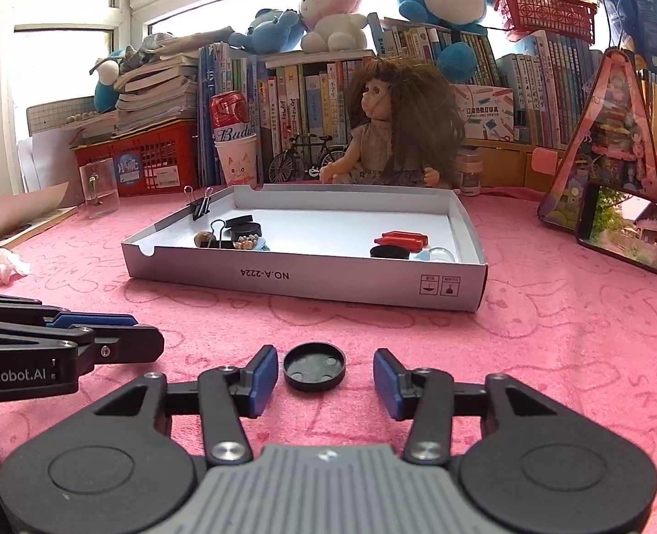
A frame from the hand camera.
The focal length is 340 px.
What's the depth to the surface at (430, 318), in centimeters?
The camera sees the surface at (430, 318) at a depth of 21.5 cm.
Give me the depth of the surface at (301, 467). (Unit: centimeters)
Looking through the camera, the surface at (301, 467) is about 5.1 cm away.
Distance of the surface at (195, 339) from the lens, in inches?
The surface at (195, 339) has a depth from the camera of 7.9 in.
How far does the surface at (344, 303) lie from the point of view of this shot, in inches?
Seen from the camera, the surface at (344, 303) lies at a depth of 9.2 in.
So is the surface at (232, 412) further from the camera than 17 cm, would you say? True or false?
False
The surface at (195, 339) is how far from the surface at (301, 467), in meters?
distance from the surface at (301, 467) to the surface at (195, 339) is roughly 0.170 m
